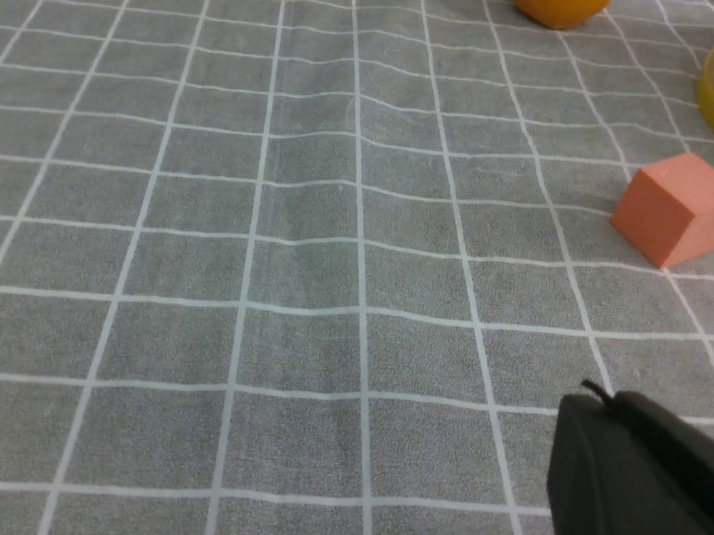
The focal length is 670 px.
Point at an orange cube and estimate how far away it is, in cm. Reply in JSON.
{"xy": [677, 208], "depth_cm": 29.9}
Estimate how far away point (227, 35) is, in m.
0.417
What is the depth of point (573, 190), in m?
0.350
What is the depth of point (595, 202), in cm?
34.5
